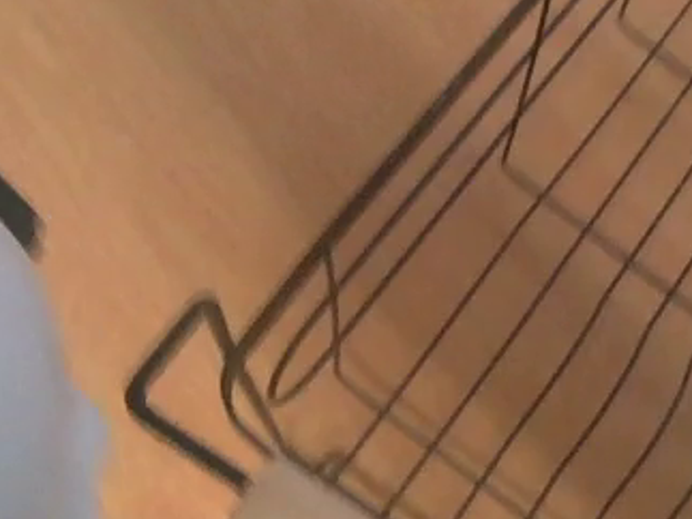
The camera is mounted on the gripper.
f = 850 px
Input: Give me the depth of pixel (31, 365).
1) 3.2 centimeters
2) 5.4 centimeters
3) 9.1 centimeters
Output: 3)
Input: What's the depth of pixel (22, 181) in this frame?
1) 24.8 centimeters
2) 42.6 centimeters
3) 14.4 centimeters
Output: 2)
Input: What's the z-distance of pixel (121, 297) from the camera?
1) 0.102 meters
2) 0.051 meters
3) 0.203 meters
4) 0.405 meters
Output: 4)
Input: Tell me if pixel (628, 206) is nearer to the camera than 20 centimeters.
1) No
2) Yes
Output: 1)
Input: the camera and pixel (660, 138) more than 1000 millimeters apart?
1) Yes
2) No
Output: 2)
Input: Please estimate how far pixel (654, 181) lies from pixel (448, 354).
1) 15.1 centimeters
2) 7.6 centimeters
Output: 1)
